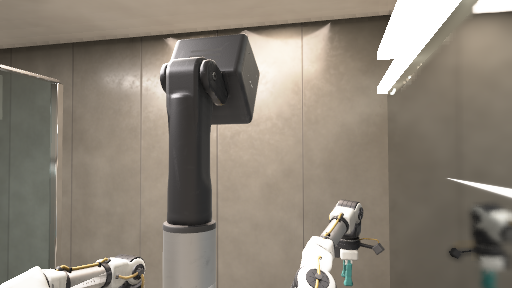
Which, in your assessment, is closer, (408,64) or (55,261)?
(408,64)

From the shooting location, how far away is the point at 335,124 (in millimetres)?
1923

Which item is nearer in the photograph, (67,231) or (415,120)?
(415,120)

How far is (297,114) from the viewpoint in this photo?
1.971 metres

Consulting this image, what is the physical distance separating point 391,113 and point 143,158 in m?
1.481

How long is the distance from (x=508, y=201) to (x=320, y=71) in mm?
1583

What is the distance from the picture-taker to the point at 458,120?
2.021 feet

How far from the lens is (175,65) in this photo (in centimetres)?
34.3

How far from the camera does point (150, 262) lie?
7.056ft

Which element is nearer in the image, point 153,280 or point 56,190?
point 56,190

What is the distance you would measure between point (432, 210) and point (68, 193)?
2216 millimetres

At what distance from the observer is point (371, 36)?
1.892 metres

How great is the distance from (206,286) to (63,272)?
44.9 centimetres

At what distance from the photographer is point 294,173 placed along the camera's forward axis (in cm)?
196.6

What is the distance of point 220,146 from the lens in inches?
81.45

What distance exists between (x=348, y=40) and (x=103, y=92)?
5.042ft

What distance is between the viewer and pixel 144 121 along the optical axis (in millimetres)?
2185

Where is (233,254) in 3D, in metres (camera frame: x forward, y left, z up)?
(2.034, 0.130, -0.638)

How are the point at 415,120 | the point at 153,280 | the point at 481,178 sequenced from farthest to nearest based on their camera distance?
the point at 153,280
the point at 415,120
the point at 481,178

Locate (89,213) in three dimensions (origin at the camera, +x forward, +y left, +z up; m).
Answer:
(2.256, 1.067, -0.445)

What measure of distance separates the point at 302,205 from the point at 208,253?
1660 millimetres

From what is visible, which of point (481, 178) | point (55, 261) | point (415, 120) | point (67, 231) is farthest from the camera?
point (67, 231)

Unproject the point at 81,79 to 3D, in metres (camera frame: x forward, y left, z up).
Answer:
(2.296, 1.138, 0.420)
